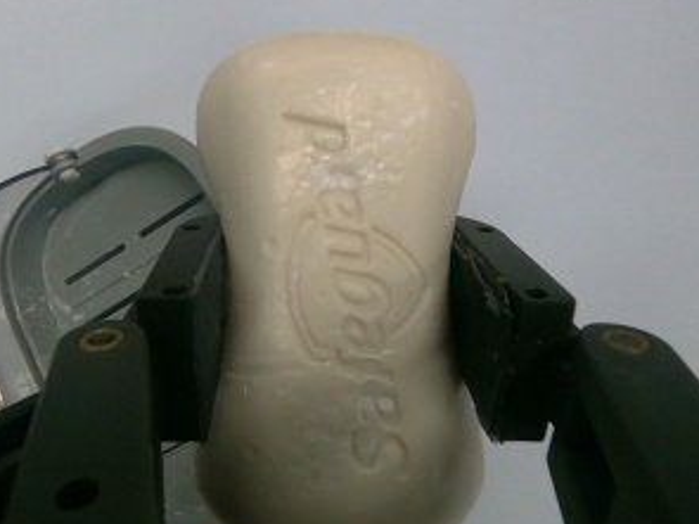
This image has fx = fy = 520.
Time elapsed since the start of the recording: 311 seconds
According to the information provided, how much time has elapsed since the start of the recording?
311 seconds
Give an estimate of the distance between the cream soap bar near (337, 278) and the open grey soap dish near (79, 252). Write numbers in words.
Eleven centimetres.
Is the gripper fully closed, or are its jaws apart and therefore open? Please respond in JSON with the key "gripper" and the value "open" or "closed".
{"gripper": "open"}
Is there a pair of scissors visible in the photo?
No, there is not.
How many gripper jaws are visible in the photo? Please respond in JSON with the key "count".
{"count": 2}
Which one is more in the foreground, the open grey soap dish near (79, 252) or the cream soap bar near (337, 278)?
The cream soap bar.
